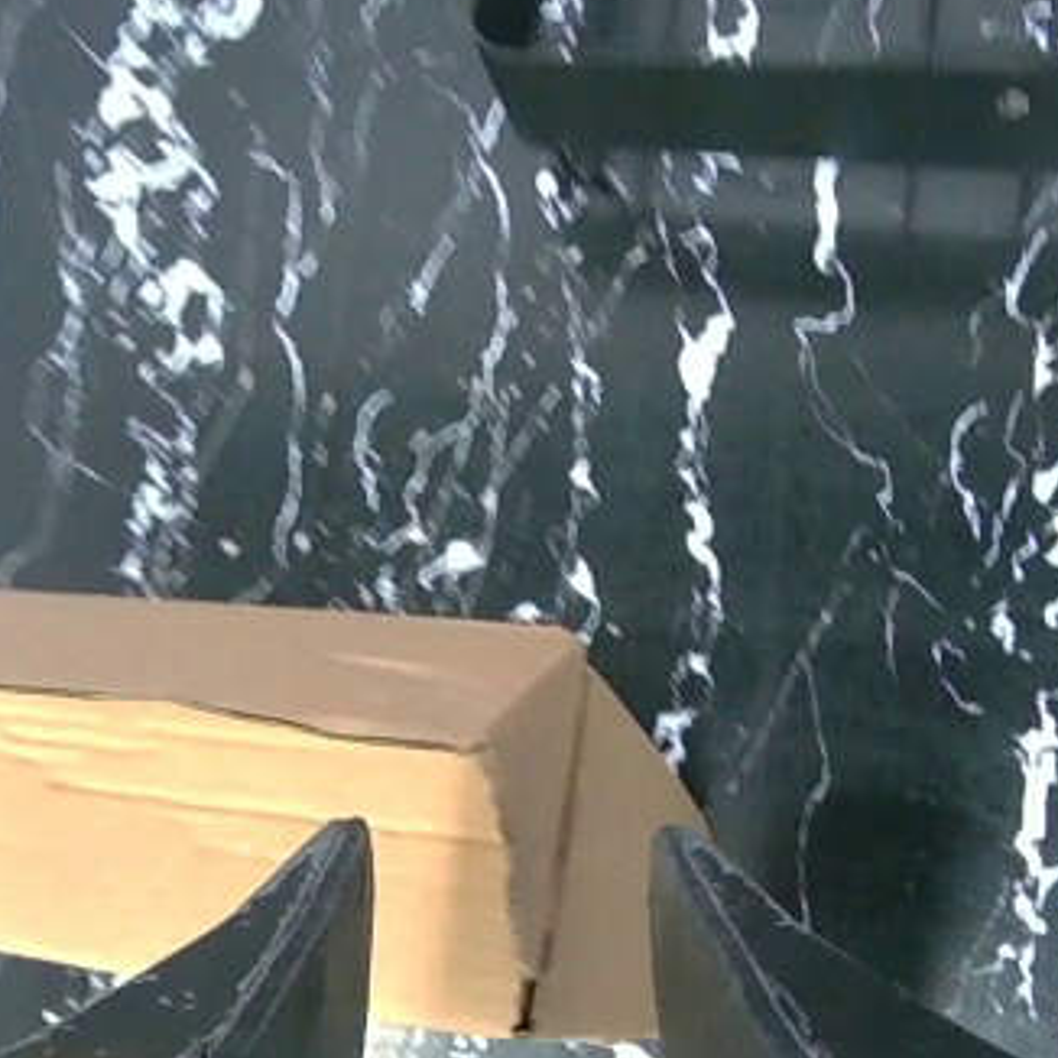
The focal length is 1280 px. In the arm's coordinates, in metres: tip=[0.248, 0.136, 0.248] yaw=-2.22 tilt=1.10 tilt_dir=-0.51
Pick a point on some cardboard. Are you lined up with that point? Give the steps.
Cardboard: pixel (37, 774)
Going straight down, the gripper lands at: (733, 919)
Error right in the picture ≈ -0.093 m
Error up in the picture ≈ 0.020 m
Picture right, in the arm's axes = (cos(yaw), sin(yaw)) = (cos(-2.22), sin(-2.22)) = (-0.605, -0.797)
Picture up, in the arm's axes = (-sin(yaw), cos(yaw)) = (0.797, -0.605)
Move = error right · picture right + error up · picture up = -0.093 · (-0.605, -0.797) + 0.020 · (0.797, -0.605) = (0.072, 0.062) m
Target = tip + move = (0.248, 0.136) + (0.072, 0.062) = (0.320, 0.198) m
Distance to move = √(0.072² + 0.062²) = 0.095 m
Lined up (within 0.02 m)? 0.095 ≥ 0.02, so no
